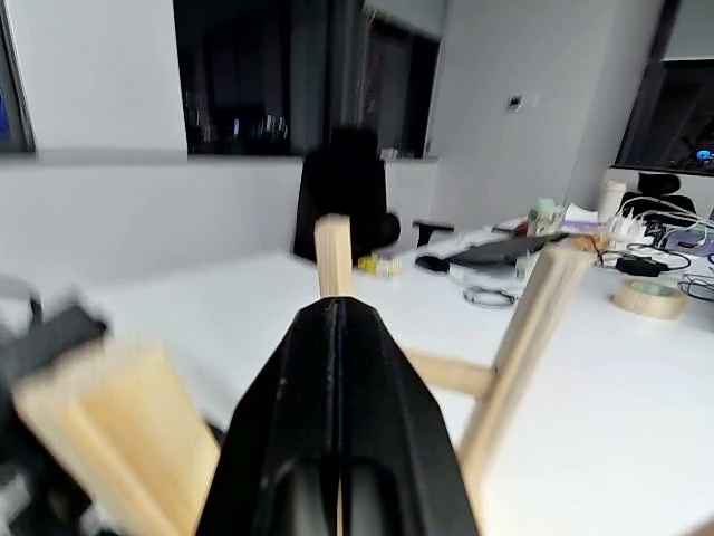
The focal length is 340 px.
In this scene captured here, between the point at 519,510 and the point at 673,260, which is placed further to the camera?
the point at 673,260

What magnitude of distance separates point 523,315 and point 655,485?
0.297 meters

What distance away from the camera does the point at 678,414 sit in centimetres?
40.9

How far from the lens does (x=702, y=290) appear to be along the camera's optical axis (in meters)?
0.799

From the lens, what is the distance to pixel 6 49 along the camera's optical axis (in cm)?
88.7

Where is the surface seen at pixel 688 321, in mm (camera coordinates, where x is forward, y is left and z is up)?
(657, -667, -65)

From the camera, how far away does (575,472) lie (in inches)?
13.10

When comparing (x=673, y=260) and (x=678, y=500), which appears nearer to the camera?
(x=678, y=500)

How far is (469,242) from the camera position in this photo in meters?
1.109

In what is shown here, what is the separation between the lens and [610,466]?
0.340 meters

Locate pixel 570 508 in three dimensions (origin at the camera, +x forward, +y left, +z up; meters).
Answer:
(0.298, -0.197, -0.195)

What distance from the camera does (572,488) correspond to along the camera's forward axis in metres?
0.317

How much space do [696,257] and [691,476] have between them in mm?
1041

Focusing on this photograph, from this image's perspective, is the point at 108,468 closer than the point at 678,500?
Yes

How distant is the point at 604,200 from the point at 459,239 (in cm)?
76.9

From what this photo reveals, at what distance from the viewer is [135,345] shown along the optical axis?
150 millimetres

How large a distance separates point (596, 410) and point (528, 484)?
0.169m

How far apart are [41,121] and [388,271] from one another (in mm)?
1115

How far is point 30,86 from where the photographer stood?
0.943m

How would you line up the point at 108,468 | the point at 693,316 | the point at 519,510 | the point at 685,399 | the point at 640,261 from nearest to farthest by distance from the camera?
the point at 108,468, the point at 519,510, the point at 685,399, the point at 693,316, the point at 640,261

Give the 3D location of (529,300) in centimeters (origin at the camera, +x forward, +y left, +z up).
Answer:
(18.3, -9.8, -0.7)

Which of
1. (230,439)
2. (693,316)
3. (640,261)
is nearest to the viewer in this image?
(230,439)

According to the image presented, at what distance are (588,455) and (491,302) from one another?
37.8 cm
